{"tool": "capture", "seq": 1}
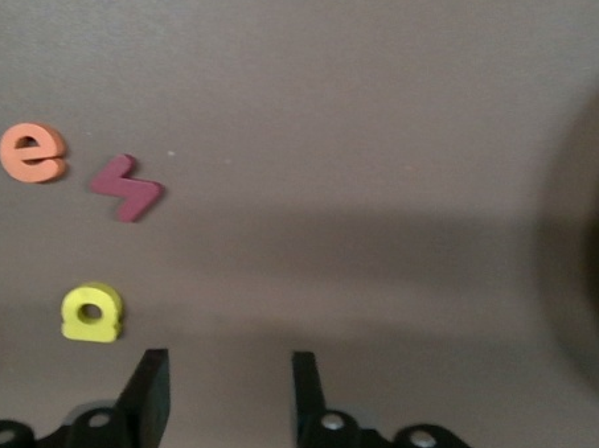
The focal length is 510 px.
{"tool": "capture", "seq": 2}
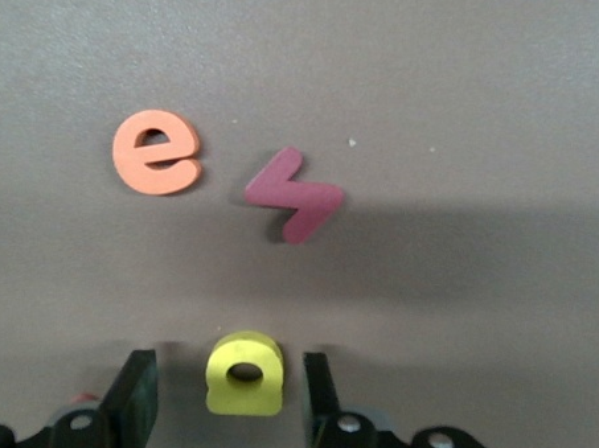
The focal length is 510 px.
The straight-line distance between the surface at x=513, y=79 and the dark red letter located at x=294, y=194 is 7.7 centimetres.
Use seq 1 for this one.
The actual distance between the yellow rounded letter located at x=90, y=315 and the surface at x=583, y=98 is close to 23.8 centimetres.
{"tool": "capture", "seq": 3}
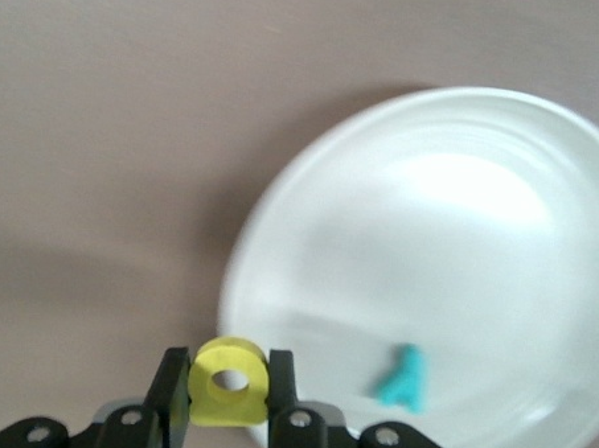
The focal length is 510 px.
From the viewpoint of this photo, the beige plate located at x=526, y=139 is 22.5 centimetres away.
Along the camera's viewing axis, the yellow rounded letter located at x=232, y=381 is 15.9 centimetres out.
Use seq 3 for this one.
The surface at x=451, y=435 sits 26.6 centimetres from the camera.
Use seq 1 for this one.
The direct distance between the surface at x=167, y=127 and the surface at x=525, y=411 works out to 21.1 centimetres.
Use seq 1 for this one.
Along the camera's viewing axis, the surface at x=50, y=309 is 23.1 centimetres out.
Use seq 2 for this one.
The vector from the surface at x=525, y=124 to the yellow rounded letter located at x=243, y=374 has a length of 12.0 centimetres.
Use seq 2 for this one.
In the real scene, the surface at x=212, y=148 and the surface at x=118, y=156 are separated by 2.8 centimetres, point to point.
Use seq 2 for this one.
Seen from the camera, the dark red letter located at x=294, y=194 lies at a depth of 15.4 centimetres.
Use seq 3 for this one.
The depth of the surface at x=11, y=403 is 23.0 centimetres.
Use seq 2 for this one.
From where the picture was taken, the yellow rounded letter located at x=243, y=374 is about 17.1 centimetres away.
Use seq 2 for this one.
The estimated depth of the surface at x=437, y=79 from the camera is 15.8 centimetres.
